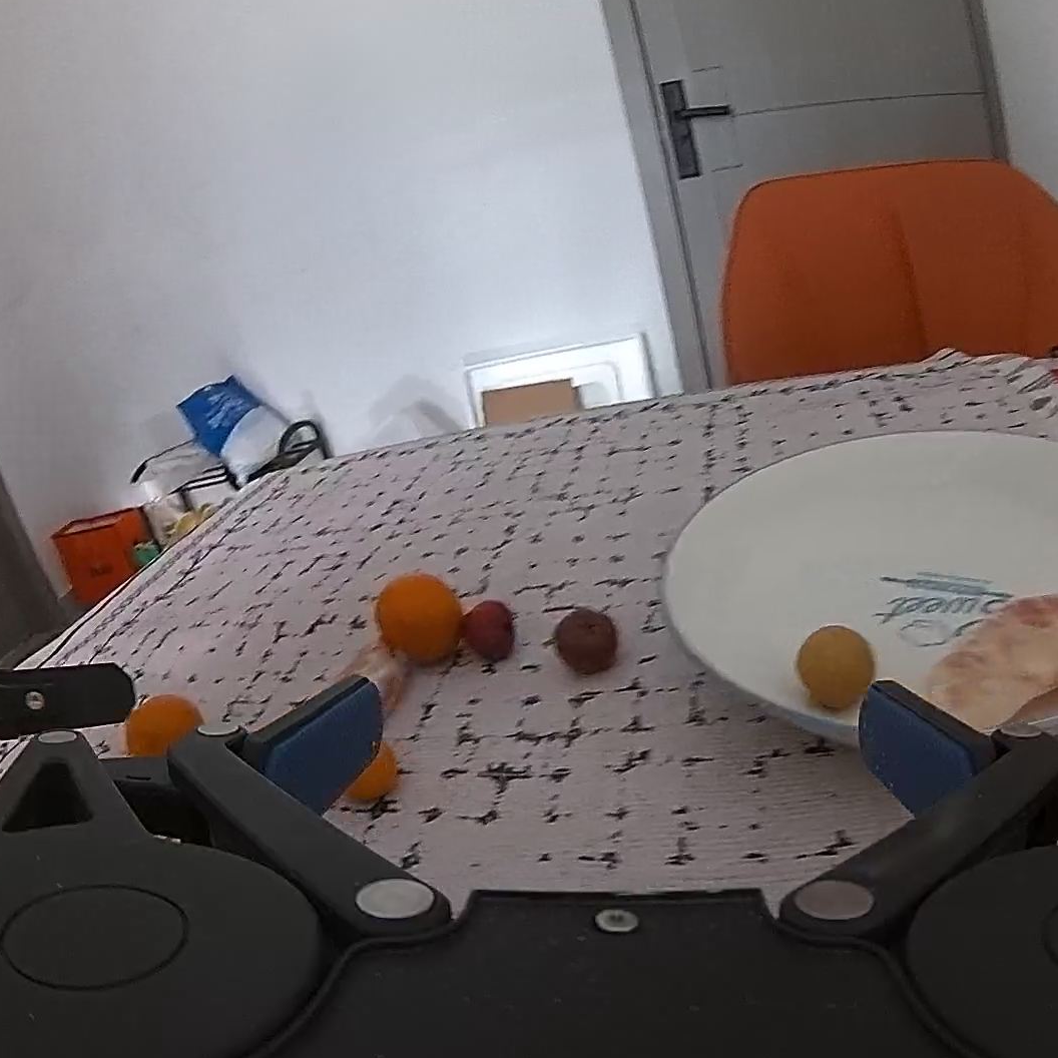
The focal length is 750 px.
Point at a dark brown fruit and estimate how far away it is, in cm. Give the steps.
Pixel: (586, 637)
Endpoints: (586, 609), (586, 675)
Span in the image = 675 − 609 = 66 px
Actual span ≈ 2.6 cm
Distance from the camera = focal length × actual span / span in the image = 750 × 2.6 / 66 = 29.5 cm
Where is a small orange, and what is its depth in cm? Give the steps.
Pixel: (420, 610)
Endpoints: (418, 574), (418, 661)
Span in the image = 661 − 574 = 87 px
Actual span ≈ 3.8 cm
Distance from the camera = focal length × actual span / span in the image = 750 × 3.8 / 87 = 32.8 cm
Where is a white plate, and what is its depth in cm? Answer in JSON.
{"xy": [887, 537], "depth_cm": 31.9}
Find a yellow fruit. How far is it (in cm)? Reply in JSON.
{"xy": [837, 659], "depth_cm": 22.6}
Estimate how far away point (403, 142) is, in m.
1.66
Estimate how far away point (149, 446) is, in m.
2.12
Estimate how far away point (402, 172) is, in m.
1.69
